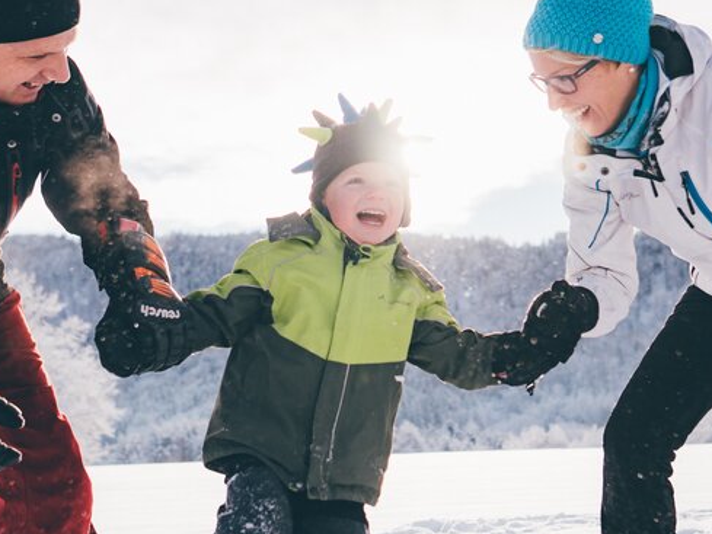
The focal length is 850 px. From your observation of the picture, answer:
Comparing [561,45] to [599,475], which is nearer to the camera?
[561,45]

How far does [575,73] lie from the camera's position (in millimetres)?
2541

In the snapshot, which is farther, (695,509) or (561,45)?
(695,509)

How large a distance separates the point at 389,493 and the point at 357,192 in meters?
4.13

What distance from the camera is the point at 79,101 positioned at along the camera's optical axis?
8.42 ft

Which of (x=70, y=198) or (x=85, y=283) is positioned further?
(x=85, y=283)

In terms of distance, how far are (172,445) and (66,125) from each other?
62.0 ft

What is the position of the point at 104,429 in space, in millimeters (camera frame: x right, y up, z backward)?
(-5625, -3643, -18862)

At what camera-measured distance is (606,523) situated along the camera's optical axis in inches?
109

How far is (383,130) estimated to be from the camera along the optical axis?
253 cm

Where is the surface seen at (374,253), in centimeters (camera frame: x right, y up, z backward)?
(5, 4, -236)

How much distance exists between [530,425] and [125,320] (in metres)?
19.8

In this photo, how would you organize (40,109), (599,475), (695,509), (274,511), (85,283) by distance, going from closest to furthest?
1. (274,511)
2. (40,109)
3. (695,509)
4. (599,475)
5. (85,283)

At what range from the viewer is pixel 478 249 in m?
27.4

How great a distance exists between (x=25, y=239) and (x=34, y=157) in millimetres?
27209

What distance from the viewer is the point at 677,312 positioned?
2.89m

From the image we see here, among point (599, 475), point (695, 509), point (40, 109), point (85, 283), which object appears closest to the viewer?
point (40, 109)

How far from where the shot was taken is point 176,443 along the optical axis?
67.3ft

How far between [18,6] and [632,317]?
937 inches

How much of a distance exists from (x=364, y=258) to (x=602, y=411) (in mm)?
20150

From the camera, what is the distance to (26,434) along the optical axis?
99.9 inches

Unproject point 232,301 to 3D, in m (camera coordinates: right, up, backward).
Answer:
(-0.33, -0.09, -2.25)

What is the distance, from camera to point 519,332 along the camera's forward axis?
2.59 m
